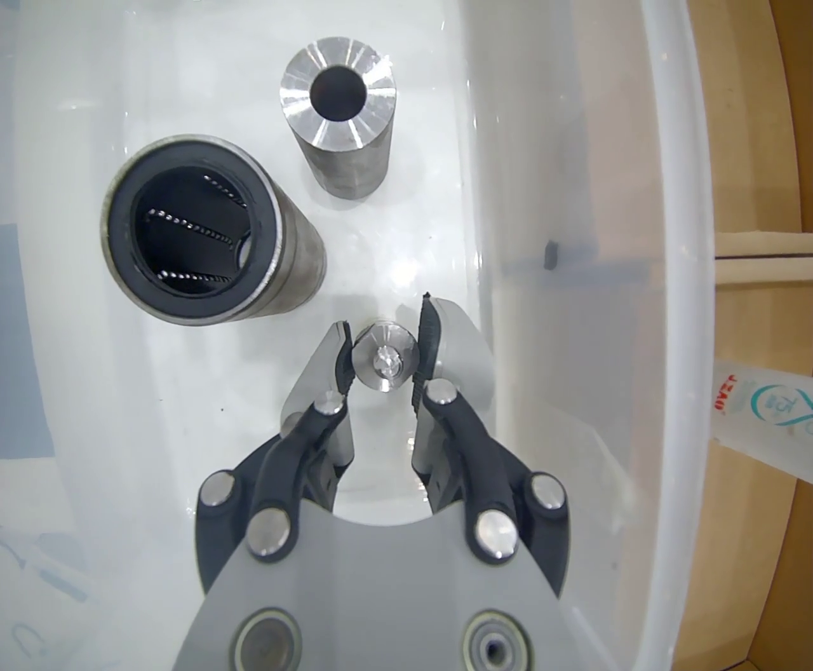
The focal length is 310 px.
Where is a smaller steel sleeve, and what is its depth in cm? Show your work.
Location: (340, 113)
Endpoints: (282, 110), (392, 123)
Apparent span = sqrt((392 - 282)^2 + (123 - 110)^2) = 111 px
Physical span: about 3.6 cm
Depth = focal length * physical span / apparent span = 310 * 3.6 / 111 = 10.1 cm
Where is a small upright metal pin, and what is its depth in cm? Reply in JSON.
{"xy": [385, 368], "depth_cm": 11.1}
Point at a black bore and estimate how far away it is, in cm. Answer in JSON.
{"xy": [190, 233], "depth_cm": 10.5}
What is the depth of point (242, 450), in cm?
15.6
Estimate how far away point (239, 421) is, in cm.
15.4
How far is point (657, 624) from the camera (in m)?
0.068
